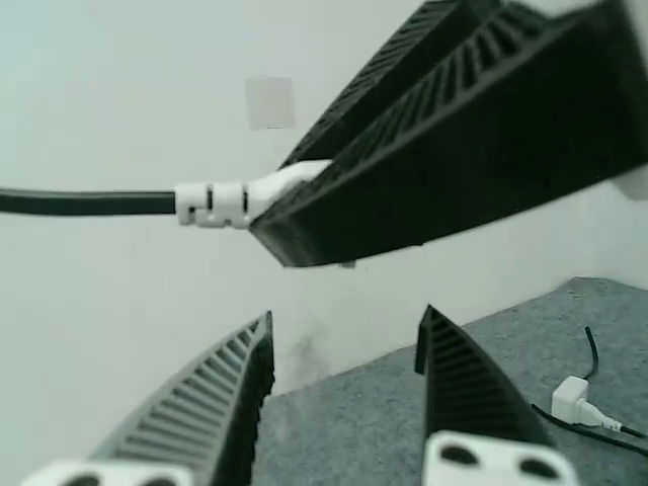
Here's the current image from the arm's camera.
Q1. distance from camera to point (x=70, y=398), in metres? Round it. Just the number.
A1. 0.49

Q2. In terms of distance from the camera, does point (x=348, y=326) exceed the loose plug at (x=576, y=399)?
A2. yes

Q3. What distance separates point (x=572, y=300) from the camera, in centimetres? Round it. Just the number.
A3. 73

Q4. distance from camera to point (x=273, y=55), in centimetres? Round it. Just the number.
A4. 54

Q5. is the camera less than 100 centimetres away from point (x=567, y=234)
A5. yes

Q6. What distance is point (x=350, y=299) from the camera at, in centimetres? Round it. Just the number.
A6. 61

